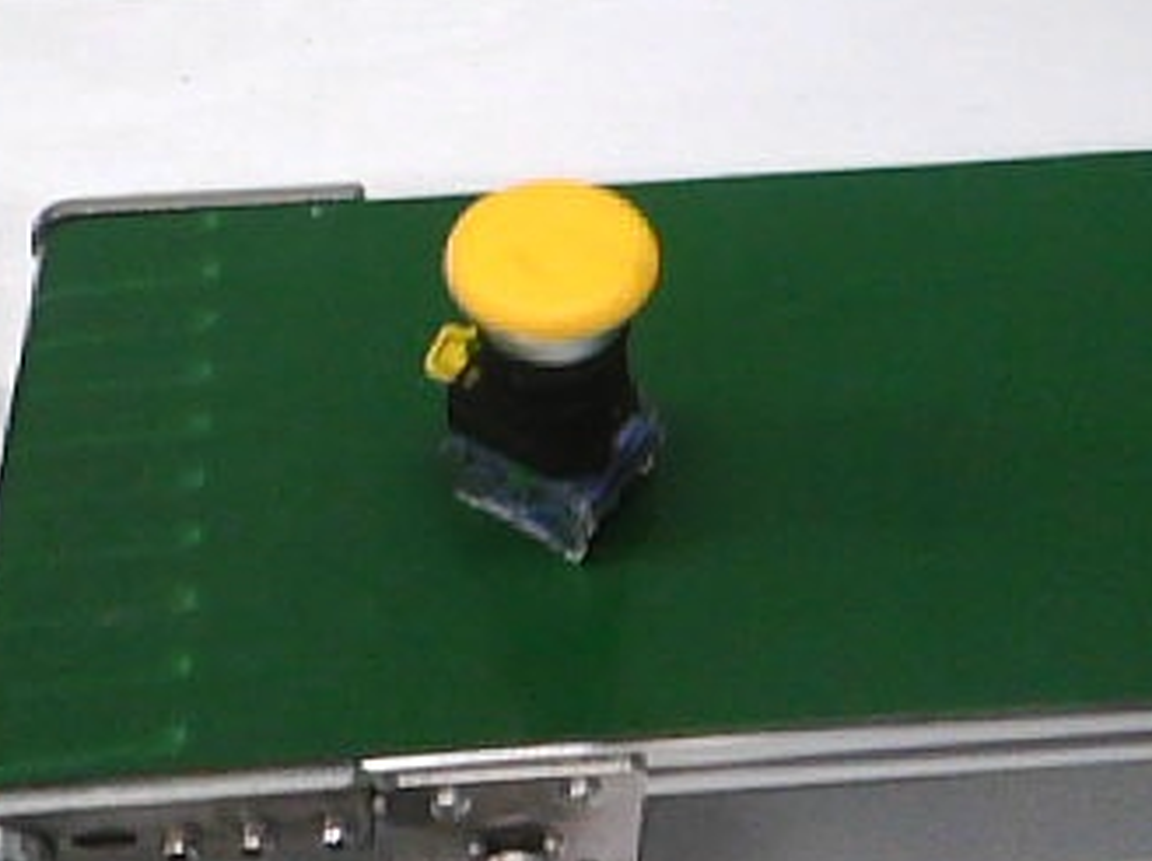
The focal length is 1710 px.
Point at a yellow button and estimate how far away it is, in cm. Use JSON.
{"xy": [551, 264], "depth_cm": 30.5}
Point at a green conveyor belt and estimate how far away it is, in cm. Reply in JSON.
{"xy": [950, 390], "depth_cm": 37.6}
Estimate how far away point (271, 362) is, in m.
0.383
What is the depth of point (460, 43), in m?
0.560
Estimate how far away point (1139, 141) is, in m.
0.527
